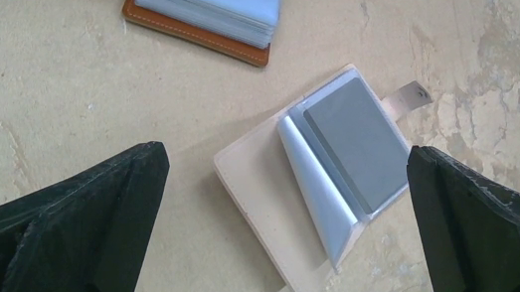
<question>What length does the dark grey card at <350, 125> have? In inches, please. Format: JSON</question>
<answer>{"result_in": 3.4}</answer>
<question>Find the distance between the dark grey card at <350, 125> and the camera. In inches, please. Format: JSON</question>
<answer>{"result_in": 12.2}</answer>
